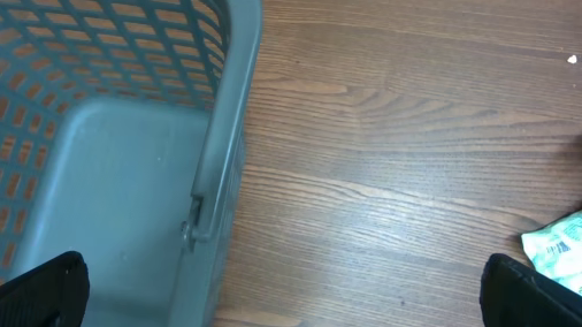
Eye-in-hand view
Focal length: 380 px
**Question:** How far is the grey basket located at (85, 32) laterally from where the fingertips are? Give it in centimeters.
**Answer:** 16.7 left

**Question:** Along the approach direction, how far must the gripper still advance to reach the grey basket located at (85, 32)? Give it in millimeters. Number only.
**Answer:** 255

